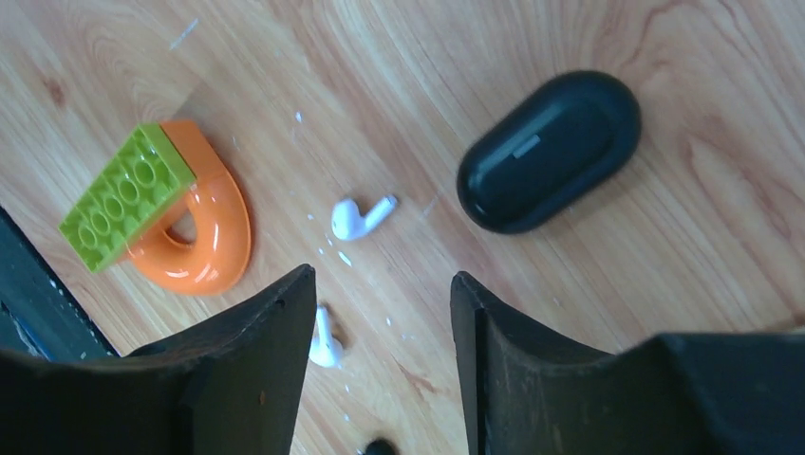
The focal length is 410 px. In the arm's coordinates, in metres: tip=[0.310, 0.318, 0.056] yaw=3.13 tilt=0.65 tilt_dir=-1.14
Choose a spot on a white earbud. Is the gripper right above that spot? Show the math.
White earbud: pixel (353, 225)
Going straight down, the gripper lands at: (413, 240)
Offset right in the picture: about -0.026 m
Offset up in the picture: about 0.007 m
Picture right, in the arm's axes = (cos(yaw), sin(yaw)) = (cos(3.13), sin(3.13)) = (-1.000, 0.012)
Picture up, in the arm's axes = (-sin(yaw), cos(yaw)) = (-0.012, -1.000)
Move = offset right * picture right + offset up * picture up = -0.026 * (-1.000, 0.012) + 0.007 * (-0.012, -1.000) = (0.026, -0.007) m
New position = tip + move = (0.310, 0.318) + (0.026, -0.007) = (0.336, 0.311) m
Distance to move = sqrt(0.026^2 + (-0.007)^2) = 0.027 m
Lined up (within 0.02 m)? 0.027 >= 0.02, so no
